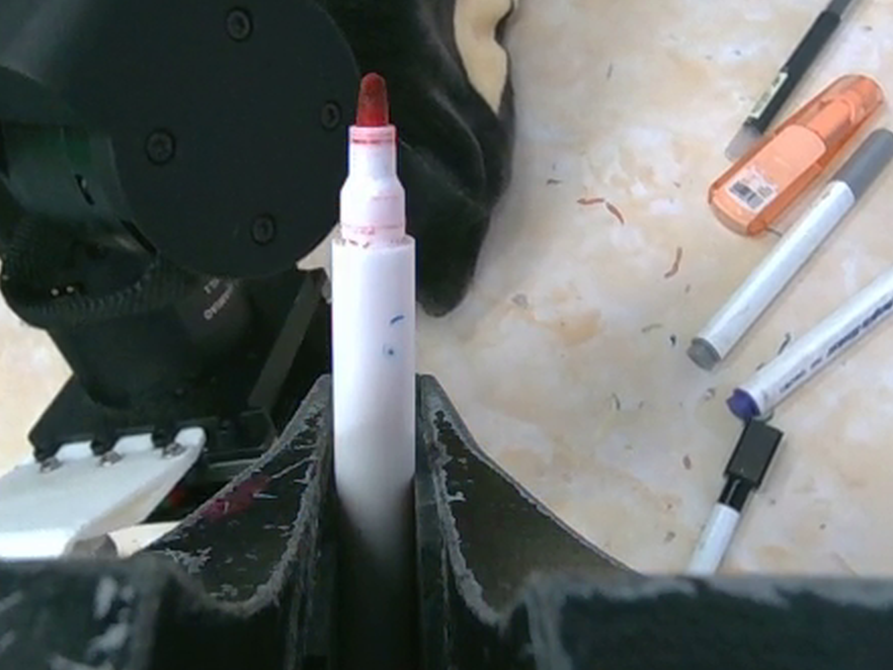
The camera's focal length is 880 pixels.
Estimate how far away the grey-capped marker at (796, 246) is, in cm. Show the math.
Real size: about 12.3 cm
Endpoints: (697, 364), (892, 134)
Size in the image = sqrt((892 - 697)^2 + (364 - 134)^2) = 302 px
Distance = focal length * real size / size in the image = 880 * 12.3 / 302 = 35.8 cm
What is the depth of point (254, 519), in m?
0.087
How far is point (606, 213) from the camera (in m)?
0.378
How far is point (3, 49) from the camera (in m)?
0.140
